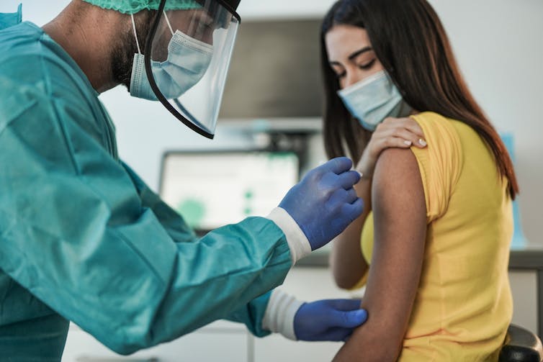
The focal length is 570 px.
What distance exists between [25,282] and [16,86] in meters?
0.28

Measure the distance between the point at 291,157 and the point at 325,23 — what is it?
3.70ft

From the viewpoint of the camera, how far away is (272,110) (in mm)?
2516

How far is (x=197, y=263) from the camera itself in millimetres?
864

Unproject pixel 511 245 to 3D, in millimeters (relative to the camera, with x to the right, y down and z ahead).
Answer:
(873, 233, 2062)

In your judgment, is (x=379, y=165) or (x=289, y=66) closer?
(x=379, y=165)

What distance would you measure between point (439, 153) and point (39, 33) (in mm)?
764

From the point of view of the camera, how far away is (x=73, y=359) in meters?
2.01

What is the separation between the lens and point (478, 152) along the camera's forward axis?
117 cm

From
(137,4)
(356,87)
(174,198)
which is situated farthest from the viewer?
(174,198)

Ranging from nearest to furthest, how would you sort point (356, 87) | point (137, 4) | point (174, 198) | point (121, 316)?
point (121, 316) < point (137, 4) < point (356, 87) < point (174, 198)

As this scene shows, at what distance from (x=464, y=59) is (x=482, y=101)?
0.20 meters

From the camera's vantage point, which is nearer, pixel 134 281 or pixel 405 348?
pixel 134 281

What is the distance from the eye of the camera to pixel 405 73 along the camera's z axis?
4.18 ft

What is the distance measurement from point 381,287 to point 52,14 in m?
2.00

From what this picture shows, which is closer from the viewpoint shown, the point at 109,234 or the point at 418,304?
the point at 109,234

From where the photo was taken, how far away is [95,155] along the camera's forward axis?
0.84 m

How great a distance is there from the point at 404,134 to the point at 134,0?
22.7 inches

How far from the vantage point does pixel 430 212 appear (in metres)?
1.09

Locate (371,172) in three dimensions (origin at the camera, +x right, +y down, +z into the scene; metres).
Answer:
(0.24, -0.02, 1.36)

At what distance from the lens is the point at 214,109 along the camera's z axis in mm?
1243

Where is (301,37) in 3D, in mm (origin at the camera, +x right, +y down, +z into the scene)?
(133, -636, 2518)

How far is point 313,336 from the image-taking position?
4.38 feet
